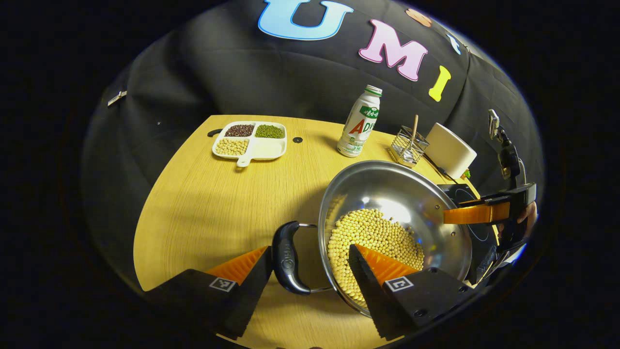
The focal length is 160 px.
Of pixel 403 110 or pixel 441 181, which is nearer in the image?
pixel 441 181

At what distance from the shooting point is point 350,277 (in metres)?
0.156

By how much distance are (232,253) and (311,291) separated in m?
0.113

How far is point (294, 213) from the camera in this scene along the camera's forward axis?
224 millimetres

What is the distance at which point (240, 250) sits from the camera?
159 mm

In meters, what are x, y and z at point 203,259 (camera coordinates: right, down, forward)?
(-0.130, 0.114, 0.130)

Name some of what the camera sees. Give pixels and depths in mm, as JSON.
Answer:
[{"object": "steel pot", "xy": [388, 189], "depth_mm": 263}, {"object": "wooden table", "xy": [208, 203], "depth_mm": 193}]

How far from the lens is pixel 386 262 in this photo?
9.9cm

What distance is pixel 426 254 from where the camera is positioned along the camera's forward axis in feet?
0.628

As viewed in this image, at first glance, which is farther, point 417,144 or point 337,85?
point 337,85

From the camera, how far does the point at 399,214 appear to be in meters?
0.257

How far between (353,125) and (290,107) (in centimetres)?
29.8

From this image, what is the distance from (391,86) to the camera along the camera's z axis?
20.14 inches

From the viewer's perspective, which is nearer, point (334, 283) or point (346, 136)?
point (334, 283)

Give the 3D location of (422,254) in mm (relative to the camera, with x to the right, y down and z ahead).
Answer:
(209, 162, 194)

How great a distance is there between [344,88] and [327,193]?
53.4cm

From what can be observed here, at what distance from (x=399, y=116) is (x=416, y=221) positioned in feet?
2.117

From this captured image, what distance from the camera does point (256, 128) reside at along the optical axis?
35.4 centimetres
